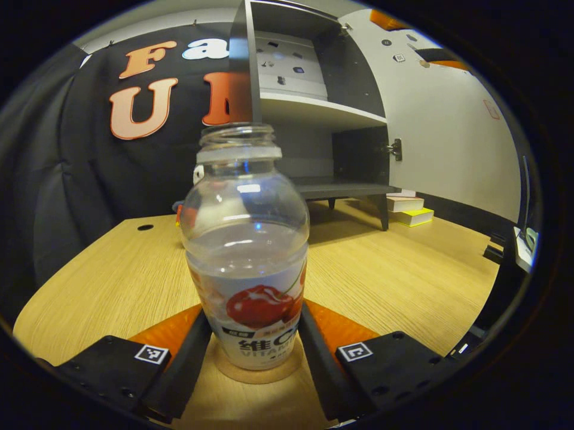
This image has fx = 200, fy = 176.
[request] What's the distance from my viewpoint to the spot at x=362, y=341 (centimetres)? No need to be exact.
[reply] The spot at x=362, y=341 sits about 8 centimetres away.
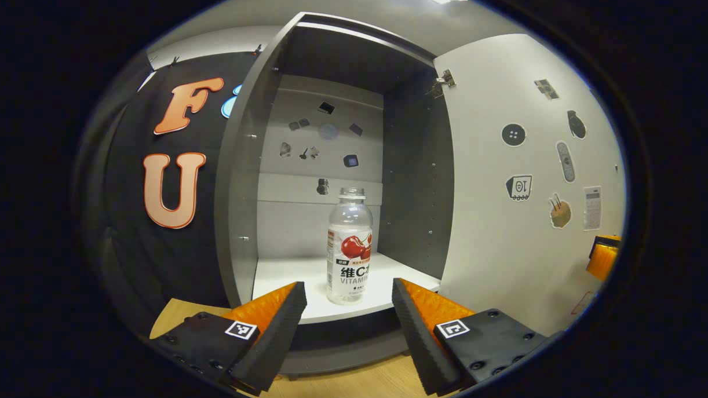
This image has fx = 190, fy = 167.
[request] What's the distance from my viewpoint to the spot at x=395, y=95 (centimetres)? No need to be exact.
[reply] The spot at x=395, y=95 sits about 49 centimetres away.
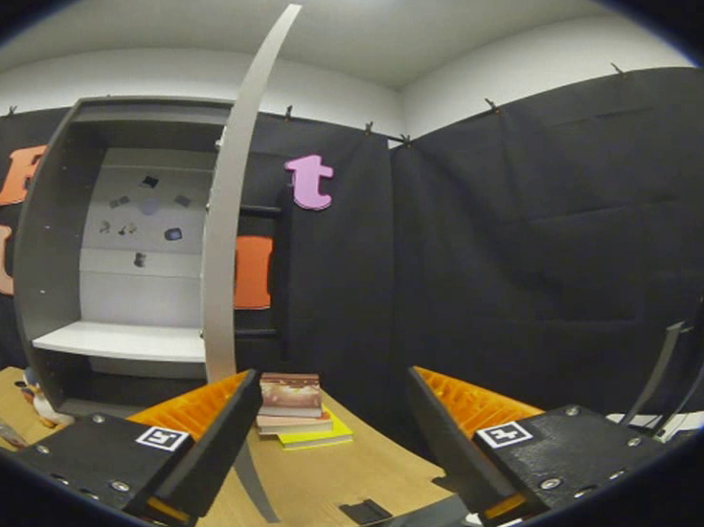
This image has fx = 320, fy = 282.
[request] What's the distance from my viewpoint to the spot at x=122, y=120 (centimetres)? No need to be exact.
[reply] The spot at x=122, y=120 sits about 47 centimetres away.
